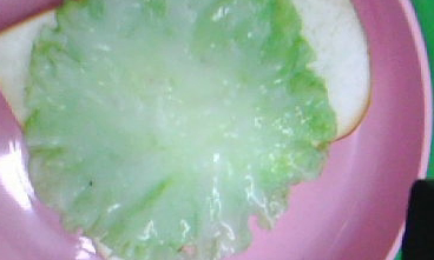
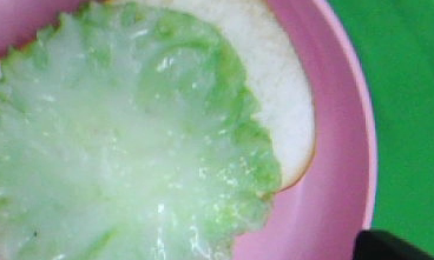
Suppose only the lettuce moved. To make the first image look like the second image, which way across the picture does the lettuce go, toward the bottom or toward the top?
Toward the bottom
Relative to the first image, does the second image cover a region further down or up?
Up
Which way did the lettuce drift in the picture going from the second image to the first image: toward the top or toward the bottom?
Toward the top
